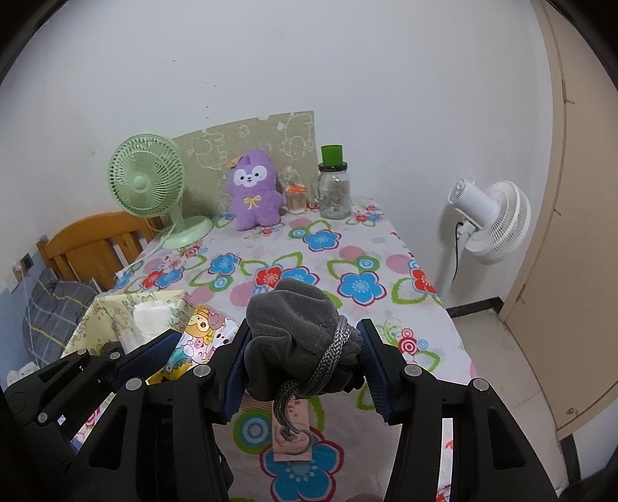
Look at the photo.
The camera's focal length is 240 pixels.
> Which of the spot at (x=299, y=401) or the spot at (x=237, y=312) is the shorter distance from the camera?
spot at (x=299, y=401)
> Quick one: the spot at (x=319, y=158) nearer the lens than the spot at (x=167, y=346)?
no
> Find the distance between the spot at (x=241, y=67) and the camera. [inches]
18.6
